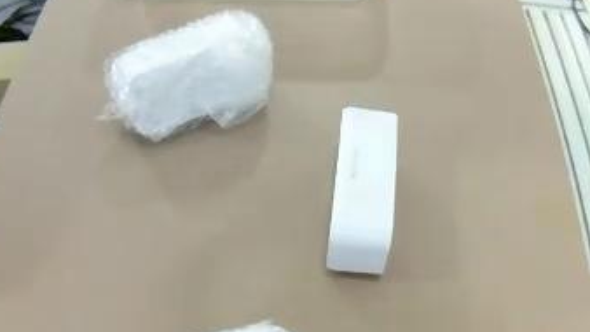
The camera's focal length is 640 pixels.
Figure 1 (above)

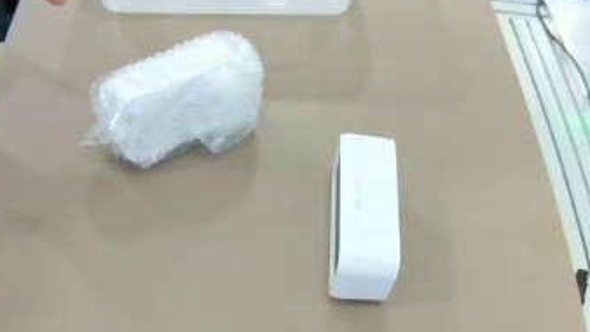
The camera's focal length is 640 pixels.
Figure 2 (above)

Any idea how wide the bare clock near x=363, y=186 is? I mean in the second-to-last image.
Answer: 4.7 centimetres
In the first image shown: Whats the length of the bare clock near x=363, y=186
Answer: around 14.0 centimetres
